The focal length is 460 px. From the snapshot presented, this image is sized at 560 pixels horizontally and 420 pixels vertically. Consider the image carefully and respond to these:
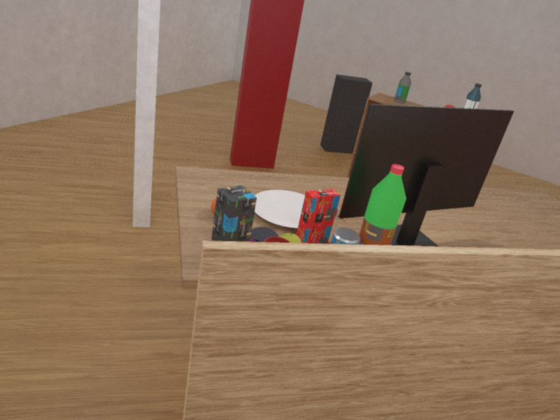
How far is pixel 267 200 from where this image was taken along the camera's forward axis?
1.542m

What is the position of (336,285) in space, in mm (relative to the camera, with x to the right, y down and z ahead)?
(90, 120, 739)

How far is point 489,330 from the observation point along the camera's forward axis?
0.884 metres

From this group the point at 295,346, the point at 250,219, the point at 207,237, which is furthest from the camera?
the point at 207,237

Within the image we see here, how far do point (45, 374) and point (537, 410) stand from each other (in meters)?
1.438

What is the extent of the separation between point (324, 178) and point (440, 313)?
1026 millimetres

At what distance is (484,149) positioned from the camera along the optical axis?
1.406m

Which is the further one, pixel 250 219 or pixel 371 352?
pixel 250 219

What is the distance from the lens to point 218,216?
1.178 meters

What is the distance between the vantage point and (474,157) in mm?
1406

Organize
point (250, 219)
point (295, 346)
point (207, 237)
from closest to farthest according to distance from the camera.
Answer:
point (295, 346), point (250, 219), point (207, 237)

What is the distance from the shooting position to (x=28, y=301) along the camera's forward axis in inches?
70.53

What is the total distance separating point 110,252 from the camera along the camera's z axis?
214.8 cm

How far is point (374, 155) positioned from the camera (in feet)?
4.032

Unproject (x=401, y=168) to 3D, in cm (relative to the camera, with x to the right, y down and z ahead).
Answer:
(30.3, -10.4, 115.7)

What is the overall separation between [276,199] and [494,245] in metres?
0.750

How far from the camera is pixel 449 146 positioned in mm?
1334

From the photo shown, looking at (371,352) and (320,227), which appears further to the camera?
(320,227)

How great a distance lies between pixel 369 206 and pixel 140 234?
1.452 meters

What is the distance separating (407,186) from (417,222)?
12.9 cm

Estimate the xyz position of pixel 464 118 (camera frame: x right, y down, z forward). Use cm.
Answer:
(51.7, -25.6, 130.2)

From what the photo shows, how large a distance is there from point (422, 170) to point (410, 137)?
4.85 inches
